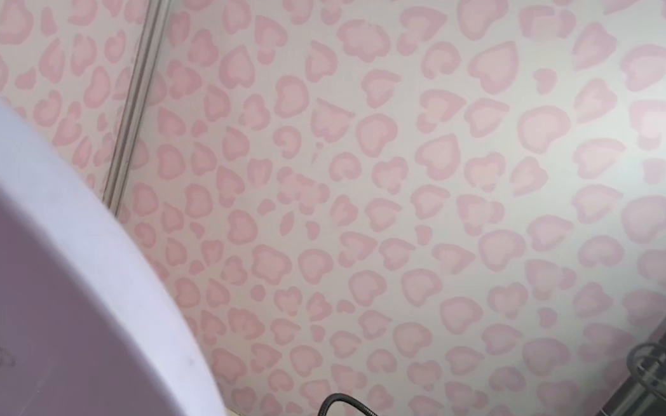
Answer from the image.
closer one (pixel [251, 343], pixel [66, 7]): pixel [66, 7]
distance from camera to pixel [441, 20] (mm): 776
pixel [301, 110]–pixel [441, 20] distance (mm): 262
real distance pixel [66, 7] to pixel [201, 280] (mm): 555
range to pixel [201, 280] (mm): 912
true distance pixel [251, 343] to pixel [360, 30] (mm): 632
